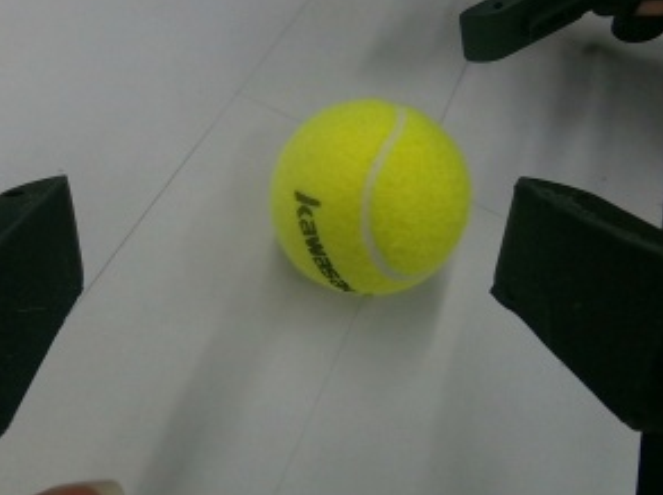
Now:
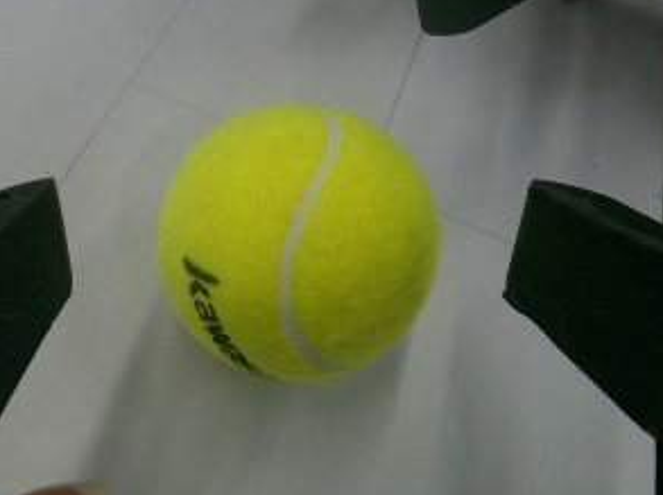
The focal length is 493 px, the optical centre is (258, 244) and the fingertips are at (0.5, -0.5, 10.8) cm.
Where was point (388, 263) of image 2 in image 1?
[435, 197]
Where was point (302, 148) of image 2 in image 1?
[379, 121]
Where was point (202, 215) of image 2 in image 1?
[310, 161]
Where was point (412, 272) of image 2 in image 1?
[451, 206]
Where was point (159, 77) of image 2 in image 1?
[260, 91]
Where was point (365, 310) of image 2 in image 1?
[417, 227]
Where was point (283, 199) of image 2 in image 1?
[367, 150]
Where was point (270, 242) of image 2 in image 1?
[357, 176]
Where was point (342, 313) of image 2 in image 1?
[402, 227]
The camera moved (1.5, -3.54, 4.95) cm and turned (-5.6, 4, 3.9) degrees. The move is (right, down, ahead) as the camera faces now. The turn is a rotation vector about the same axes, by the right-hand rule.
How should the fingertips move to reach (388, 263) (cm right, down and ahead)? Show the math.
Match in image 1: (435, 197)
Lens distortion: small
Corrected for the turn = (435, 197) rotated by (5.6, -4, -3.9) degrees = (394, 139)
Shift in y = 139 - 263 = -124 px
Pixels from centre = 139 - 244 = -105 px
Depth = (focal length · move down - pixels from centre · move ahead) / shift = (493 · (-3.54) - (-105) · 4.95) / (-124) = (-1745.22 - (-519.75)) / (-124) = -1225.47 / (-124) = 9.9 cm
Right of the camera = (x - centre x) · depth / focal length = (388 - 258) · 9.9 / 493 = 2.6 cm
Down from the camera = (y - centre y) · depth / focal length = (263 - 244) · 9.9 / 493 = 0.4 cm
Offset = (right, down, depth) - fingertips = (2.6, 0.4, 9.9) - (0.5, -0.5, 10.8) = (2.1, 0.9, -0.9) cm
Would closing now pinch that exact spot? maybe
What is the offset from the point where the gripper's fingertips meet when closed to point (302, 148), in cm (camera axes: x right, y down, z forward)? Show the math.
Match in image 1: (379, 121)
Lens distortion: small
Corrected for the turn = (379, 121) rotated by (5.6, -4, -3.9) degrees = (336, 64)
Shift in y = 64 - 148 = -84 px
Pixels from centre = 64 - 244 = -180 px
Depth = (focal length · move down - pixels from centre · move ahead) / shift = (493 · (-3.54) - (-180) · 4.95) / (-84) = (-1745.22 - (-891)) / (-84) = -854.22 / (-84) = 10.2 cm
Right of the camera = (x - centre x) · depth / focal length = (302 - 258) · 10.2 / 493 = 0.9 cm
Down from the camera = (y - centre y) · depth / focal length = (148 - 244) · 10.2 / 493 = -2.0 cm
Offset = (right, down, depth) - fingertips = (0.9, -2.0, 10.2) - (0.5, -0.5, 10.8) = (0.4, -1.5, -0.6) cm
Would closing now pinch that exact spot? maybe
